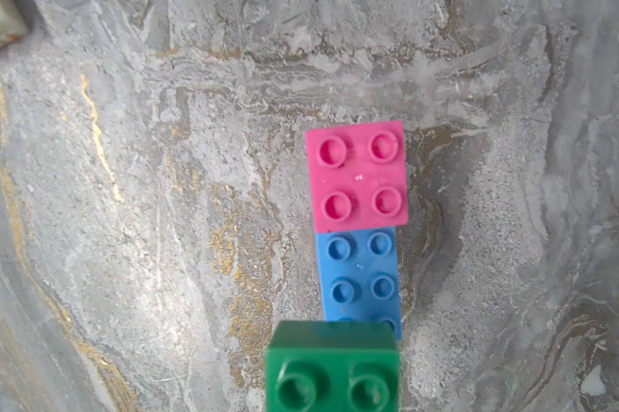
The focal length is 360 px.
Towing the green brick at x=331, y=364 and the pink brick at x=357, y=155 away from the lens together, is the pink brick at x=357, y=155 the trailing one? no
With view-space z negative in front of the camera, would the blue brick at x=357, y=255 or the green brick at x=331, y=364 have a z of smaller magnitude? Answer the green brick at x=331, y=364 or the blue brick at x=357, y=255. the green brick
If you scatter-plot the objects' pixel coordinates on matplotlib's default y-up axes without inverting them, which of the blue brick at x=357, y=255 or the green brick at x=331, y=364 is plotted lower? the blue brick
